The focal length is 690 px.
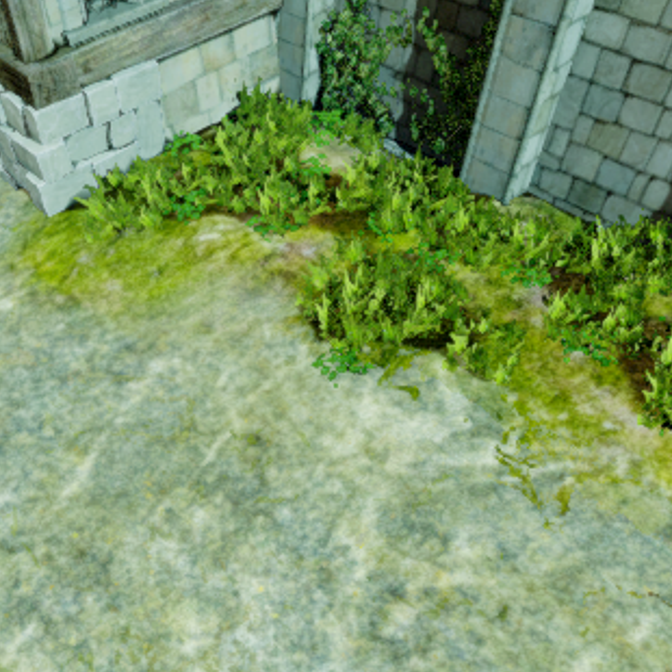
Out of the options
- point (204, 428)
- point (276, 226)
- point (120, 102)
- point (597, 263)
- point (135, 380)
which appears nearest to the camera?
point (204, 428)

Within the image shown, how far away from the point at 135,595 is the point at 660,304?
6.17m

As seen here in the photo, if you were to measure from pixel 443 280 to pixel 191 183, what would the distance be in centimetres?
378

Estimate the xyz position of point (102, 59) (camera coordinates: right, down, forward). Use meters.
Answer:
(-3.03, -3.44, 9.23)

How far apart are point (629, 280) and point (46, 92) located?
6.99 meters

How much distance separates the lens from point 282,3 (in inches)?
433

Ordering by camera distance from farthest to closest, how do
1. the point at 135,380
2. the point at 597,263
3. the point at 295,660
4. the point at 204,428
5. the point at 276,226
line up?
the point at 276,226, the point at 597,263, the point at 135,380, the point at 204,428, the point at 295,660

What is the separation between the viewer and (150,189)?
9649 millimetres

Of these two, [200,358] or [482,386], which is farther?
[200,358]

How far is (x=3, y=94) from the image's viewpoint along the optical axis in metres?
9.10

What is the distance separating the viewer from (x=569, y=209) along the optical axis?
953cm

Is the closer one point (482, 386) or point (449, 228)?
point (482, 386)

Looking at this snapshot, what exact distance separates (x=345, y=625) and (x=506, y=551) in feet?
4.82

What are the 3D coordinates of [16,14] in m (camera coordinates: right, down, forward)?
(-3.77, -3.70, 8.37)

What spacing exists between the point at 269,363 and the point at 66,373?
235cm

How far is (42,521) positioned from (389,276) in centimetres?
445

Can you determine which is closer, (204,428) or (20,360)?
(204,428)

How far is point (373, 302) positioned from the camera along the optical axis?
7921 mm

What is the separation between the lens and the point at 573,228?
9.26 metres

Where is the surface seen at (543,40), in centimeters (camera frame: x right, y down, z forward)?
(201, -294, 856)

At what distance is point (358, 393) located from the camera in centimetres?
725

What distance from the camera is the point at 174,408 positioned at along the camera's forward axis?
24.0 ft

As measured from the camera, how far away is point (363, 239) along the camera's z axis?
29.4ft
